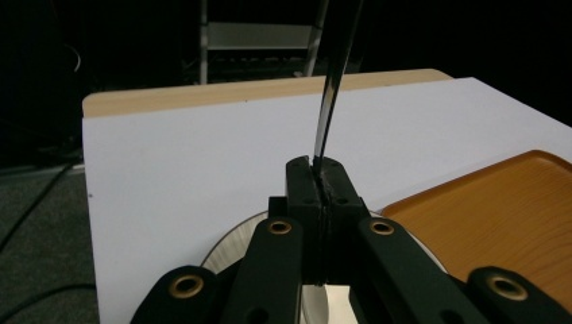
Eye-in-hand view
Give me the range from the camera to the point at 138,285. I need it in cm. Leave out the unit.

20.7

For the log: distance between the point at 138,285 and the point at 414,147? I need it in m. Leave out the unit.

0.369

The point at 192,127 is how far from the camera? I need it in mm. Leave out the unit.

354

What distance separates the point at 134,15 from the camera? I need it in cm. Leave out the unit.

117.5

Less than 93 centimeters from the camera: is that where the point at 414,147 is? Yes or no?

Yes.

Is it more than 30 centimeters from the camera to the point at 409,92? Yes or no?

Yes.

